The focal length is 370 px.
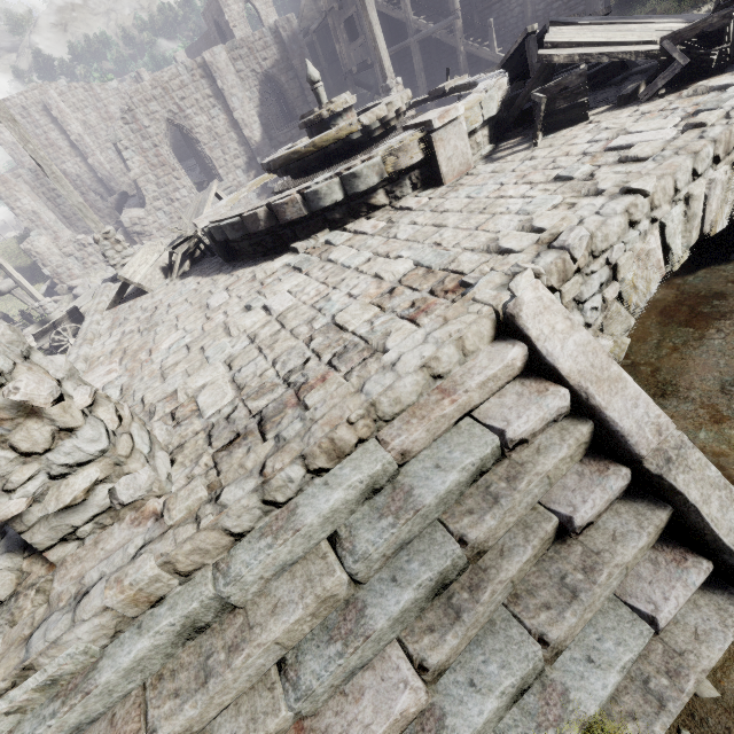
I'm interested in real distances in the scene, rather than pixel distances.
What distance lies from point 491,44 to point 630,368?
2071cm

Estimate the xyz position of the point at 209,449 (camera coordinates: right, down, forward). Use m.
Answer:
(-1.09, 0.56, 2.53)

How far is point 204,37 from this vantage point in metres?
49.2

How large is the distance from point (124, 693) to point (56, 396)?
5.03ft

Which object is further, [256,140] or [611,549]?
[256,140]

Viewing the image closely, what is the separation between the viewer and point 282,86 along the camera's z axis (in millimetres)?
23719

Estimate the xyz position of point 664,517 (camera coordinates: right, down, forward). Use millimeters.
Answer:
(1704, 864, 2102)

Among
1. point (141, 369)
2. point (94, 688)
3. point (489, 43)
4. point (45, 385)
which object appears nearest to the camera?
point (94, 688)

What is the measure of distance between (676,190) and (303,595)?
3839 millimetres

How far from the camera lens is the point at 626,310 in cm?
313

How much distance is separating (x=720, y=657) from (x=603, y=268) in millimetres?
2374

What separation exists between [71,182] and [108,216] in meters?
2.95

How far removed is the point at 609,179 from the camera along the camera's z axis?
10.4 ft

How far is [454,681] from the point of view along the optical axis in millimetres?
1909

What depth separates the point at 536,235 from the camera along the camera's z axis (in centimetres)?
294

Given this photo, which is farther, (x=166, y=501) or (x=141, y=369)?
(x=141, y=369)

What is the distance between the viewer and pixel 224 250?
6.60 m

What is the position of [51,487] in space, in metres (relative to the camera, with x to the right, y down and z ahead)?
(-1.76, 0.67, 2.05)

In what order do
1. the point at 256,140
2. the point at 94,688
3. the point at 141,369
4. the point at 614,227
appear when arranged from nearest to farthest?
the point at 94,688 < the point at 614,227 < the point at 141,369 < the point at 256,140

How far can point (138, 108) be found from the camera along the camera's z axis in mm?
20688

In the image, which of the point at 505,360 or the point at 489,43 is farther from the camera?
the point at 489,43

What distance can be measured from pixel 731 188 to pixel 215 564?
16.2 ft

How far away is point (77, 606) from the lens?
5.84 feet
